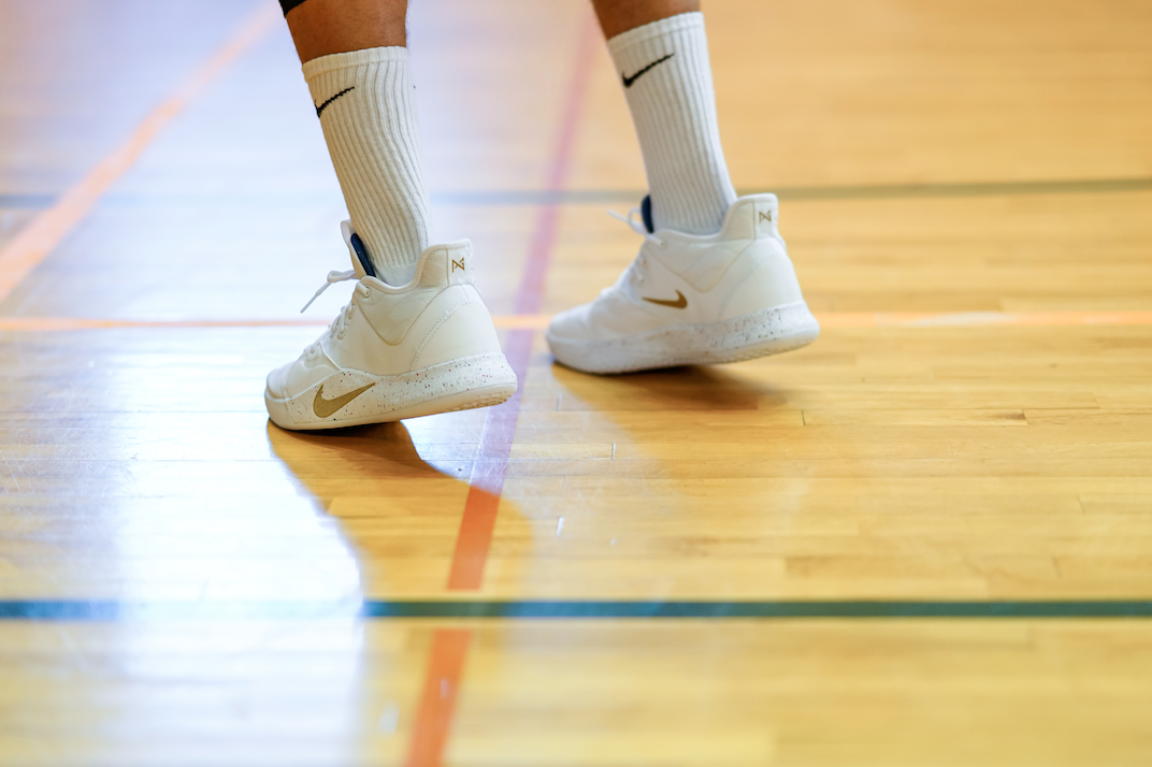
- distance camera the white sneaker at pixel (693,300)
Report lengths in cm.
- 196.8 cm
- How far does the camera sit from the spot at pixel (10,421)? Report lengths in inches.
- 77.8 in
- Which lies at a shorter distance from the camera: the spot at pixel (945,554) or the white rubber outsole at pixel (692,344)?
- The spot at pixel (945,554)
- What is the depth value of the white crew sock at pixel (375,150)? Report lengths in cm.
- 182.9 cm
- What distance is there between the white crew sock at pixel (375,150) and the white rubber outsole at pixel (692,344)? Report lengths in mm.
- 405 mm
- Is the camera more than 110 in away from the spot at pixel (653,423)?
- No
